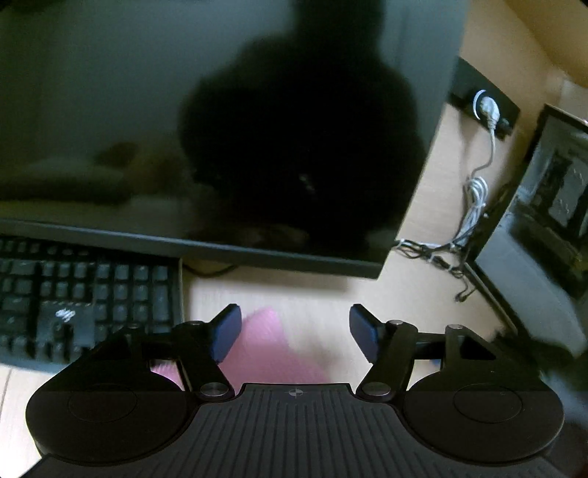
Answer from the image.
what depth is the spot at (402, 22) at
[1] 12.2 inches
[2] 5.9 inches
[2]
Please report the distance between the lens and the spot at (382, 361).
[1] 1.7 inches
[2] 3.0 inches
[2]
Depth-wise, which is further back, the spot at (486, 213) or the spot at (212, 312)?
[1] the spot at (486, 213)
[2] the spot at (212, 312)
[1]
